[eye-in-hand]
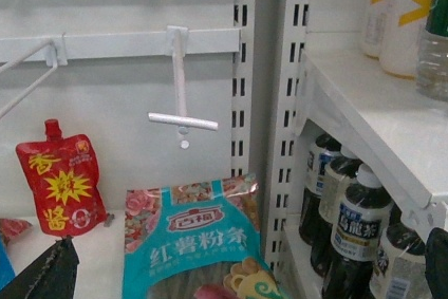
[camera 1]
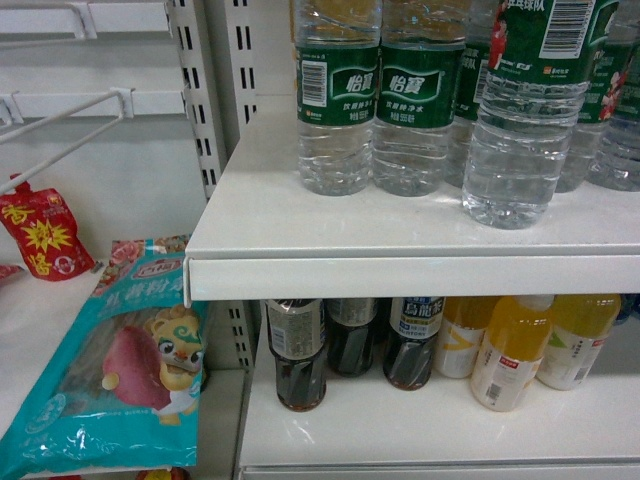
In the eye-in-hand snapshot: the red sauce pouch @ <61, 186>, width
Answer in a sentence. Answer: Width-wise, the red sauce pouch @ <61, 186> comes in at 9.4 cm.
